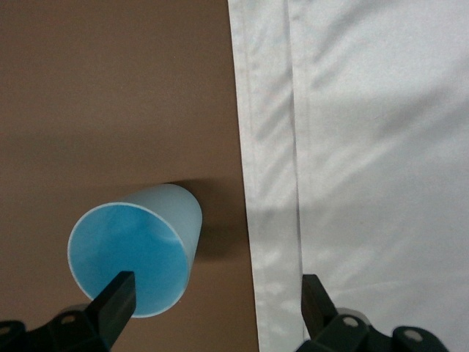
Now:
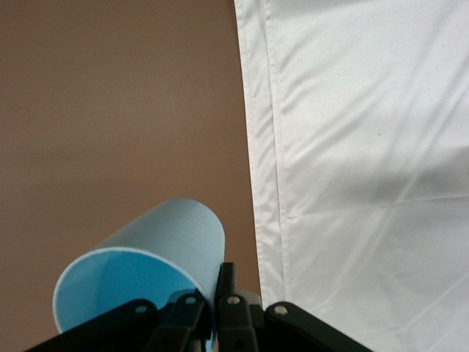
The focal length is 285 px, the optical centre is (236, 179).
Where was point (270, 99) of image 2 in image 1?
[288, 59]
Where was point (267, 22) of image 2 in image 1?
out of view
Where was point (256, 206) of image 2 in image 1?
[258, 269]
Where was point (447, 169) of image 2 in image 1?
out of view
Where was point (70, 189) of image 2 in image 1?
out of view
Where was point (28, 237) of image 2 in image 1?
out of view
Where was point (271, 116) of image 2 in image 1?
[289, 95]
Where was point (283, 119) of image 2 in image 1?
[315, 101]
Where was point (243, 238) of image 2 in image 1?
[234, 323]
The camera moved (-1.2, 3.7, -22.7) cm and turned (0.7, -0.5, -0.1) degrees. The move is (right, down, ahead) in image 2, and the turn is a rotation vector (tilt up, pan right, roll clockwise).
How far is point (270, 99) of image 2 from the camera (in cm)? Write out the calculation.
Match in image 1: (288, 59)
Lens distortion: small
With the camera's turn undone = (288, 59) rotated by (-0.7, 0.5, 0.1) degrees = (291, 63)
Disparity in y = 63 − 99 = -36 px
Pixels from centre = 63 − 179 = -116 px
Depth = (focal length × move down − pixels from centre × move ahead) / disparity = (285 × 3.7 − (-116) × (-22.7)) / (-36) = (1054.5 − 2633.2) / (-36) = -1578.7 / (-36) = 43.9 cm
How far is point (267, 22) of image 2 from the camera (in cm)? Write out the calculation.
Match in image 1: out of view, so can't triangulate
Depth by eye ≈ 41.1 cm
